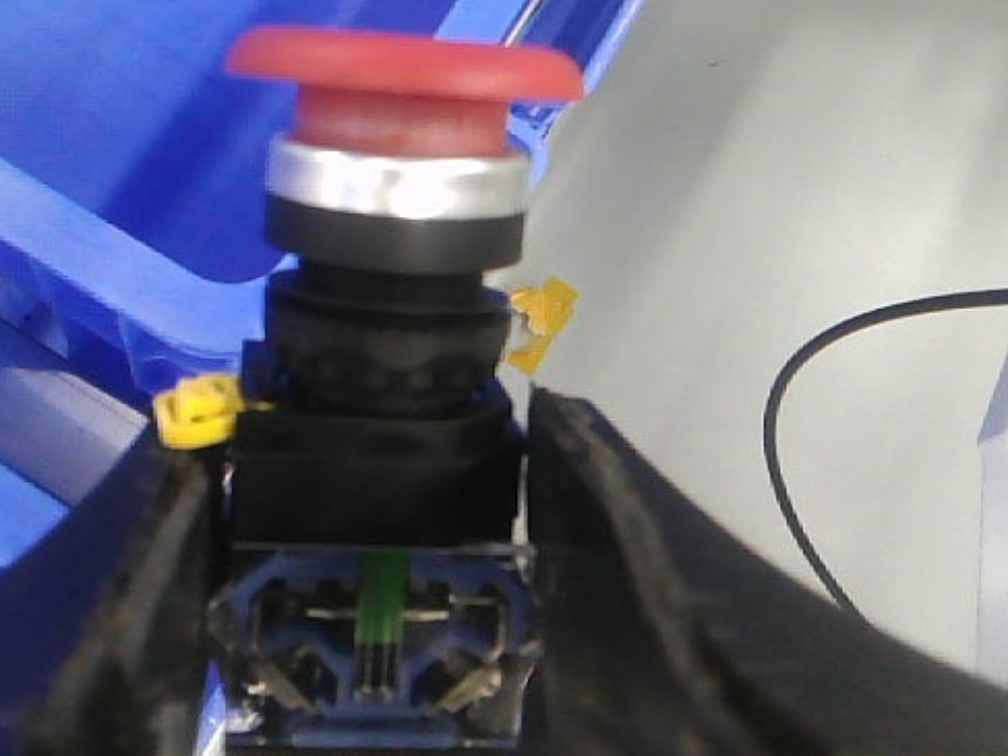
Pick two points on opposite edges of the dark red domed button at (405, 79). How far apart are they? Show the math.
True size ≈ 1.2 cm
Opposite edges: (398, 156), (409, 36)
Size in the image = √((409 - 398)² + (156 - 36)²) = 121 px
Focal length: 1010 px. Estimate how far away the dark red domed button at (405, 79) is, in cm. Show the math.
Distance from the camera = focal length × true size / size in the image = 1010 × 1.2 / 121 = 10.0 cm
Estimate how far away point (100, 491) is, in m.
0.10
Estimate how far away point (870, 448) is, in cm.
127.3
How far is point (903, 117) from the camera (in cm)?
145.3
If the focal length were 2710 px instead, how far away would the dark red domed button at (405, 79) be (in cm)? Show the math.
Distance from the camera = focal length × true size / size in the image = 2710 × 1.2 / 121 = 26.9 cm
